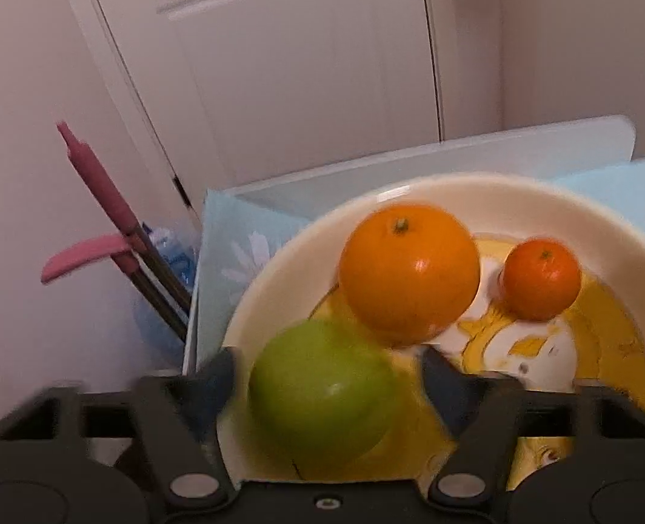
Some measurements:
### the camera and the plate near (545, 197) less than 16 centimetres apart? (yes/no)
no

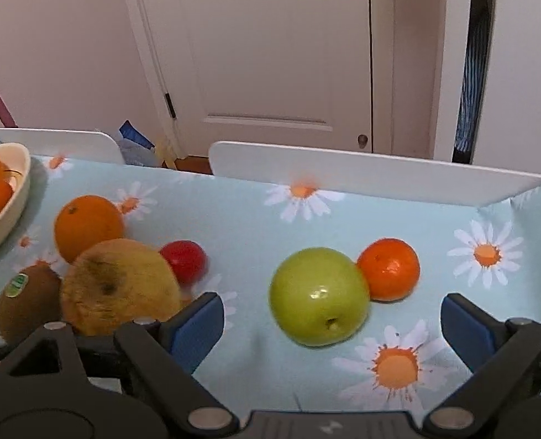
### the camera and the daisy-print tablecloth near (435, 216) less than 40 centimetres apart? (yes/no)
yes

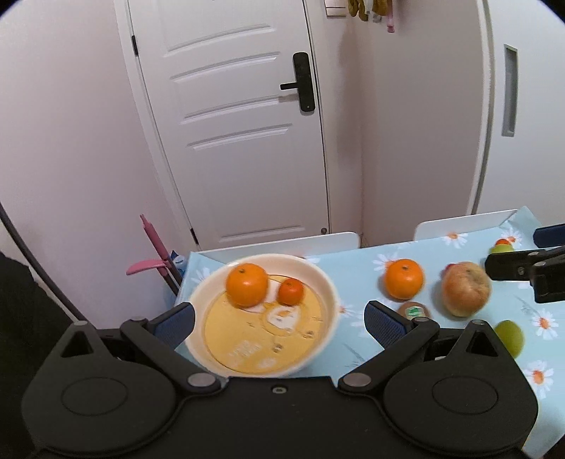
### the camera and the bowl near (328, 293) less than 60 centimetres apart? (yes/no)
yes

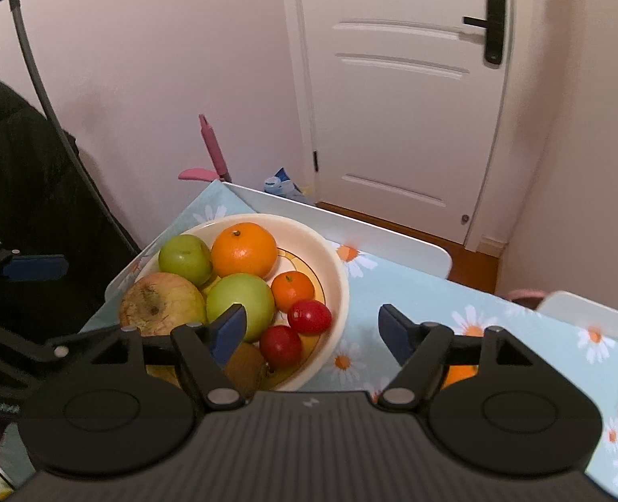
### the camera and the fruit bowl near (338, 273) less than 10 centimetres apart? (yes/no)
no

